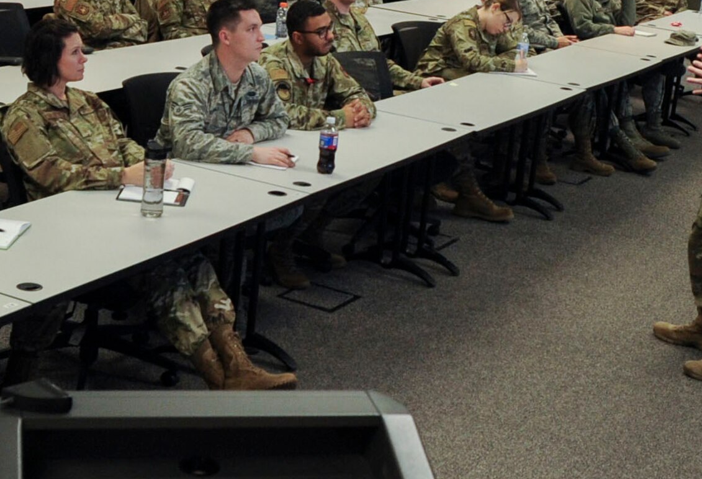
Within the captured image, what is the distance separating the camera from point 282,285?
4.88m

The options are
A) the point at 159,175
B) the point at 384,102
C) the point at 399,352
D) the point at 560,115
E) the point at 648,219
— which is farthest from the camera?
the point at 560,115

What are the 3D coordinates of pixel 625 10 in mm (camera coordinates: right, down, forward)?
(1948, -1625, 8556)

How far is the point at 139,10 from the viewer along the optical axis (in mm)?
6724

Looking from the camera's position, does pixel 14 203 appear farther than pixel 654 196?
No

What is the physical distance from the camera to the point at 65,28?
149 inches

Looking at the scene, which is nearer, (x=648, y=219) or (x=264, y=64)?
(x=264, y=64)

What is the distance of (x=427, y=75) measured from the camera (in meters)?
6.32

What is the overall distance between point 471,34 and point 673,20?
3.45 m

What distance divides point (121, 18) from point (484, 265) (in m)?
2.39

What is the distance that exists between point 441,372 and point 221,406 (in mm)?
3123

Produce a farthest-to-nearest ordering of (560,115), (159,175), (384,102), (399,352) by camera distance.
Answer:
(560,115) → (384,102) → (399,352) → (159,175)

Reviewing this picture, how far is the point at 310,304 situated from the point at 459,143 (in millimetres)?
1353

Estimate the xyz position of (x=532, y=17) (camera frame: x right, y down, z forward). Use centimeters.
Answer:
(115, -140, 760)

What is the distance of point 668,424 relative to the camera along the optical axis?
4033mm

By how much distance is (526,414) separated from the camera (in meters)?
3.96

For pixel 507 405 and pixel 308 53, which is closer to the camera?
pixel 507 405

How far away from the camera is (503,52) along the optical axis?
652cm

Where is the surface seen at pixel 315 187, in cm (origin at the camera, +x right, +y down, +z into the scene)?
(-12, -17, 391)

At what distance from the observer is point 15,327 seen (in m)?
3.42

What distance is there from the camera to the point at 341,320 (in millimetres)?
4596

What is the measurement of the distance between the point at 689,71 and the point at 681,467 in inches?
56.5

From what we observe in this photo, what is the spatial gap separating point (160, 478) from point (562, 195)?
5669mm
